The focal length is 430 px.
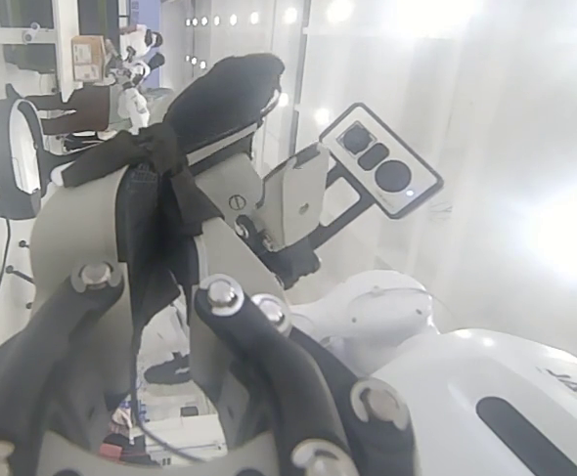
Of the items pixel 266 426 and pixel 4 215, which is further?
pixel 4 215

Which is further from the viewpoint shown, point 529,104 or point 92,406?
point 529,104

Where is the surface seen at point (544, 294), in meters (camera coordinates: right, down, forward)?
(2.016, 0.413, 4.512)

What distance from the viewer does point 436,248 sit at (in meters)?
5.171

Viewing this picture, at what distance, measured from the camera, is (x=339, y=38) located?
576.2 cm

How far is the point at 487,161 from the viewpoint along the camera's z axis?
4704 millimetres

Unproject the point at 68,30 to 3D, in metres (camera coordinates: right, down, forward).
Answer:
(-1.100, -1.051, 1.893)

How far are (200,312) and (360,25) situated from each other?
6168 mm

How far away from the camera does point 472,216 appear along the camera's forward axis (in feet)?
16.001

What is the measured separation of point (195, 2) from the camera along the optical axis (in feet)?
20.040

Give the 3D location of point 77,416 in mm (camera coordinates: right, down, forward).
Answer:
(-41, 35, 81)

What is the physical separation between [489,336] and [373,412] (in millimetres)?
397

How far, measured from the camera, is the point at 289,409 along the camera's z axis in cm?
7.7

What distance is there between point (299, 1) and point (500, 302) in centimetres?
448.4

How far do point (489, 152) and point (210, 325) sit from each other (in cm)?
499.8

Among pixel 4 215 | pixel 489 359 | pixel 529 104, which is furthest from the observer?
pixel 529 104

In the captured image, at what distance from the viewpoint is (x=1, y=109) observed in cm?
190.0

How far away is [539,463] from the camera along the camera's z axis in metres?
0.356

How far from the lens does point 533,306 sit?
459.2cm

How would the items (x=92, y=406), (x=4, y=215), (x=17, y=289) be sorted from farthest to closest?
1. (x=17, y=289)
2. (x=4, y=215)
3. (x=92, y=406)

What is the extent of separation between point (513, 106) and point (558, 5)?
0.842 m

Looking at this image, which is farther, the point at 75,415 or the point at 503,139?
the point at 503,139

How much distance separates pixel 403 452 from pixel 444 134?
5.234 m
